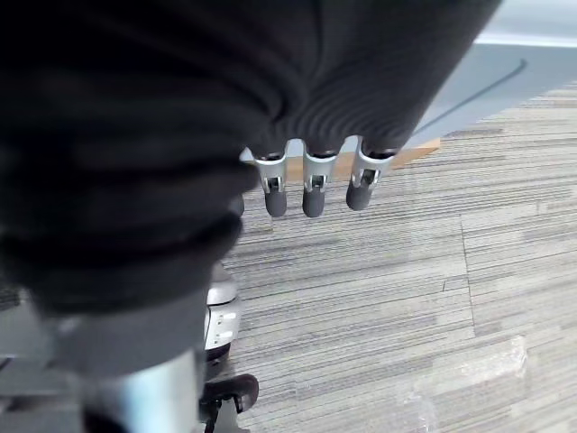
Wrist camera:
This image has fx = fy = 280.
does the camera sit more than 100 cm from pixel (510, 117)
no
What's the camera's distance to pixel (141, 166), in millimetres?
Around 65 mm.
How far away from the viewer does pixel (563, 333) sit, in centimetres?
The depth is 74.1 cm.
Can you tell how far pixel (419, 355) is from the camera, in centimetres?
It's roughly 66.8 cm from the lens.
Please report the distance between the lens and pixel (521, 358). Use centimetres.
Close to 71.8 cm.
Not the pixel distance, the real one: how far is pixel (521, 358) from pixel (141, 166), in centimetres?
Close to 98.5 cm.
